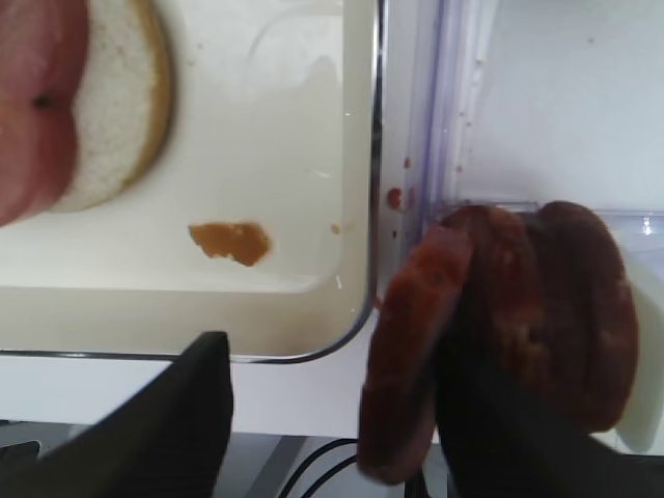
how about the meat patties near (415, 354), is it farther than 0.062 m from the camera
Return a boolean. true
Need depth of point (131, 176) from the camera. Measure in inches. 5.8 in
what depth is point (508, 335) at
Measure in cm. 10.9 cm
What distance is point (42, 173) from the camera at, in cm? 13.4 cm
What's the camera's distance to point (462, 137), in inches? 5.9 in
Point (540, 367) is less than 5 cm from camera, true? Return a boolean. false
